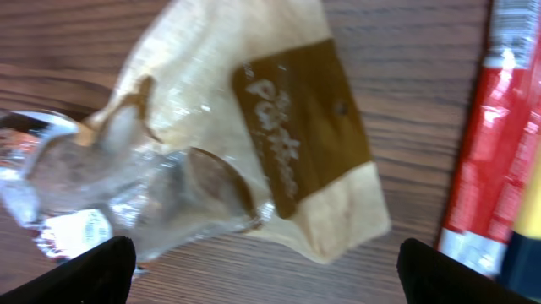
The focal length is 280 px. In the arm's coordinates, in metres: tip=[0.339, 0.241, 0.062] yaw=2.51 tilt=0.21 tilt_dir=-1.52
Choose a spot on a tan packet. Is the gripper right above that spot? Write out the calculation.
Tan packet: at (250, 100)
Where the gripper would land: (276, 214)
Offset right in the image ≈ -0.012 m
Offset up in the image ≈ 0.048 m
Image right, in the arm's axes = (cos(yaw), sin(yaw)) = (cos(2.51), sin(2.51)) = (-0.807, 0.590)
Image up, in the arm's axes = (-sin(yaw), cos(yaw)) = (-0.590, -0.807)
Move = offset right × image right + offset up × image up = -0.012 × (-0.807, 0.590) + 0.048 × (-0.590, -0.807) = (-0.019, -0.046) m
Target = tip + move = (0.339, 0.241) + (-0.019, -0.046) = (0.320, 0.195) m
Length of the move = √((-0.019)² + (-0.046)²) = 0.050 m
Lined up (within 0.02 m)? 0.050 ≥ 0.02, so no
